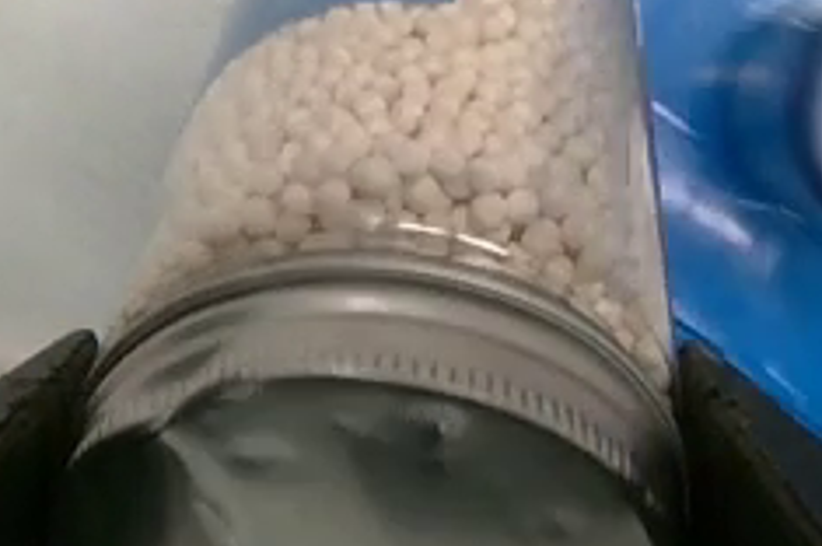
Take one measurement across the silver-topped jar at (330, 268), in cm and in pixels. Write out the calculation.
True size: about 5.0 cm
Edges: (137, 278), (661, 253)
Size in pixels = sqrt((661 - 137)^2 + (278 - 253)^2) = 525 px
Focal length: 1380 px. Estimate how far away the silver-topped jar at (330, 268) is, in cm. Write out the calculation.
Distance = focal length * true size / size in pixels = 1380 * 5.0 / 525 = 13.1 cm
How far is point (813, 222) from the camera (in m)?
0.36
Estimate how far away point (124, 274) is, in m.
0.37
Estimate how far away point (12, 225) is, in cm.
36.5
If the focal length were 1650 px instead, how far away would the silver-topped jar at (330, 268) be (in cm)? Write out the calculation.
Distance = focal length * true size / size in pixels = 1650 * 5.0 / 525 = 15.7 cm
